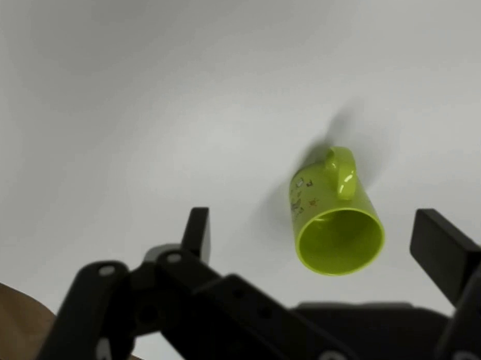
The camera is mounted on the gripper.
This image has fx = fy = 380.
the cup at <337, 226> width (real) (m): 0.078
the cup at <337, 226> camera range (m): 0.433
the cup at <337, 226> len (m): 0.121
